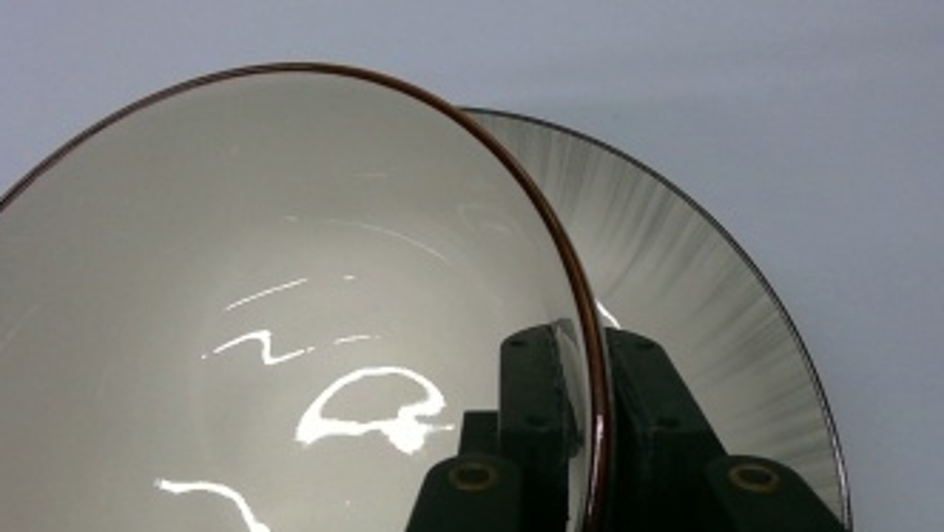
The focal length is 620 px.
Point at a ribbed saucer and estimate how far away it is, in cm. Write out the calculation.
Position in the image: (717, 300)
Opposite edges: (503, 111), (843, 459)
Size in the image = √((843 − 503)² + (459 − 111)²) = 487 px
Physical size ≈ 10.2 cm
Depth = focal length × physical size / size in the image = 620 × 10.2 / 487 = 13.0 cm
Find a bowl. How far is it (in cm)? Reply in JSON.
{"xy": [245, 371], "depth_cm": 12.1}
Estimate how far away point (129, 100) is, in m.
0.21
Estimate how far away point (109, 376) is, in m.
0.10
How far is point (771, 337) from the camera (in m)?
0.12
